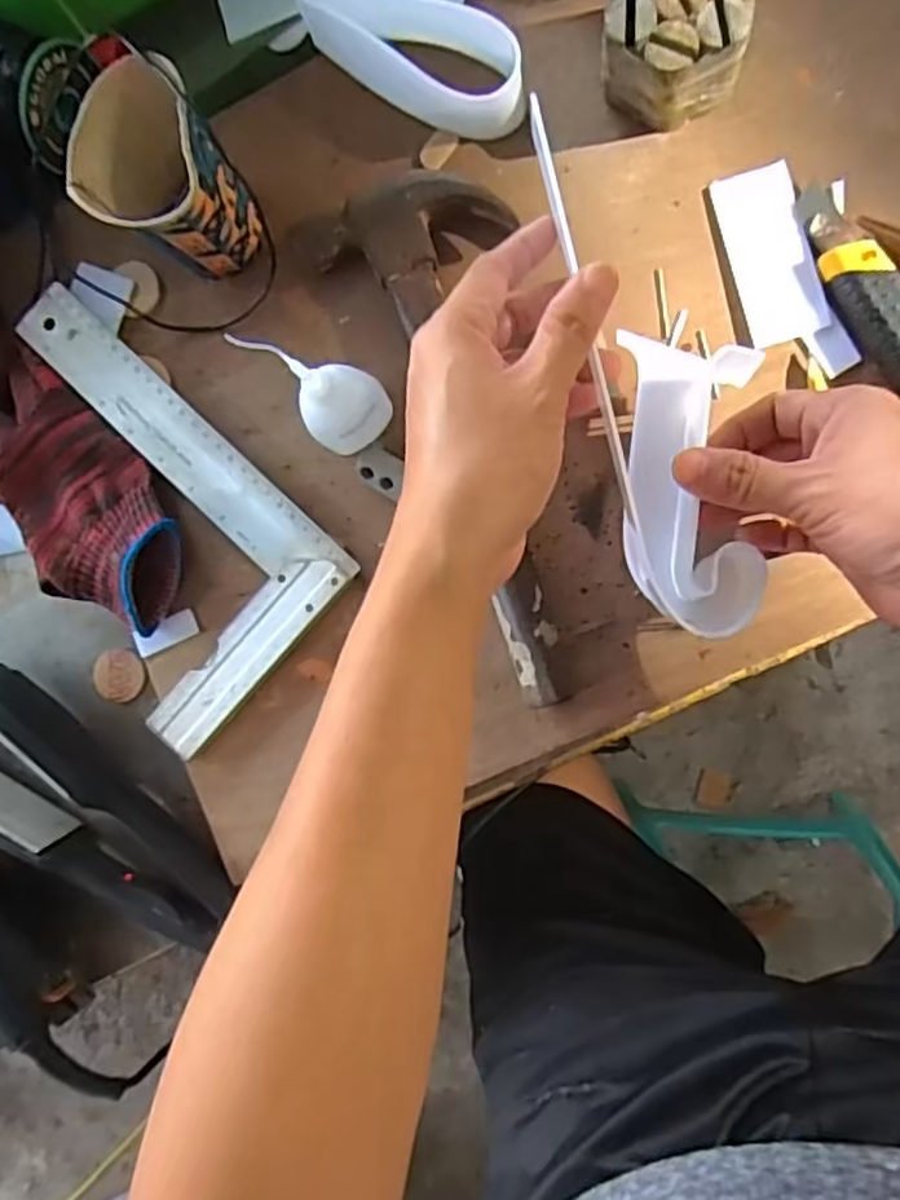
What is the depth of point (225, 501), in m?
0.47
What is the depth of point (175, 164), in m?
0.40
